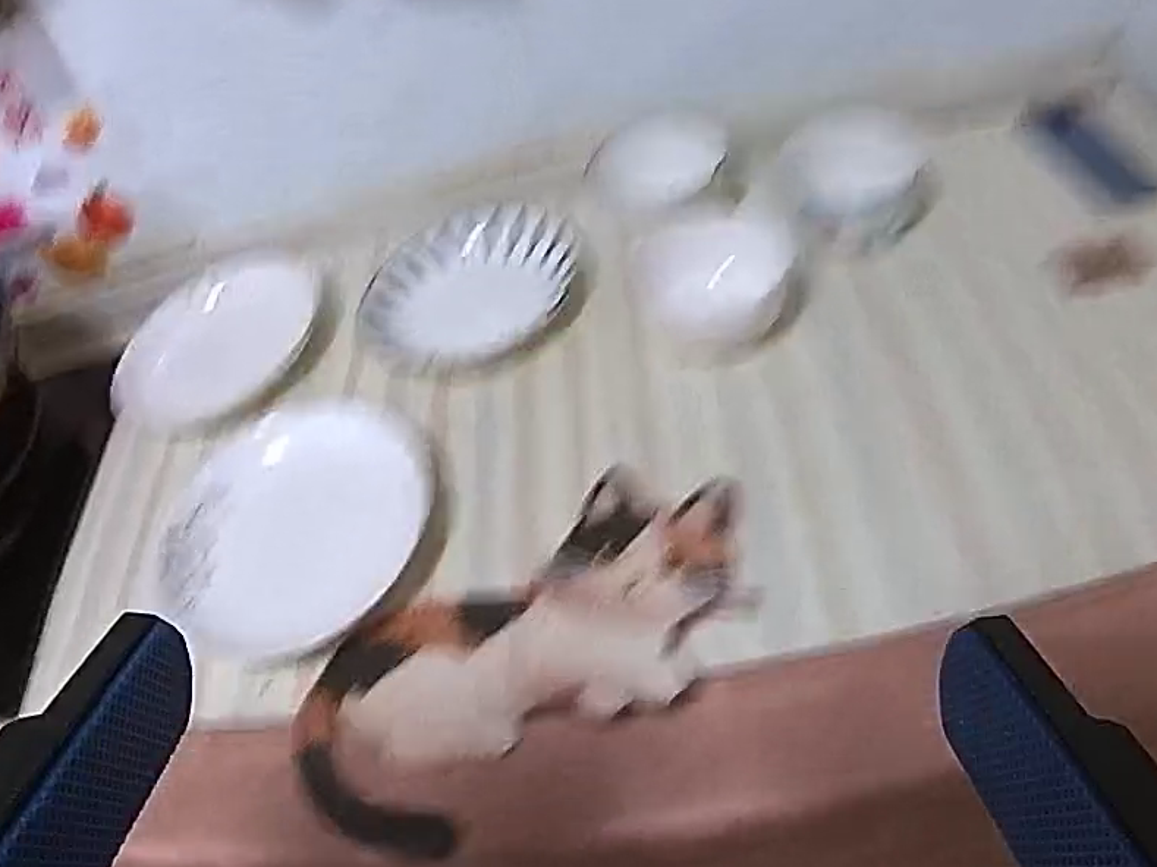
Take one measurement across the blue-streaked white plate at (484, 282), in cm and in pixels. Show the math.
Physical span ≈ 18.7 cm
Edge pixels: (376, 347), (574, 230)
Span in pixels = sqrt((574 - 376)^2 + (347 - 230)^2) = 230 px
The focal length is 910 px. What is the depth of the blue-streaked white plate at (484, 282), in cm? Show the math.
Distance from the camera = focal length * physical span / span in pixels = 910 * 18.7 / 230 = 74.0 cm
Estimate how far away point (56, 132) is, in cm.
73.3
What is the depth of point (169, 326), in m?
0.803
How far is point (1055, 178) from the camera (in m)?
0.671
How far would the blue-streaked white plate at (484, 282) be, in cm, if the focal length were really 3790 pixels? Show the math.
Distance from the camera = focal length * physical span / span in pixels = 3790 * 18.7 / 230 = 308.1 cm
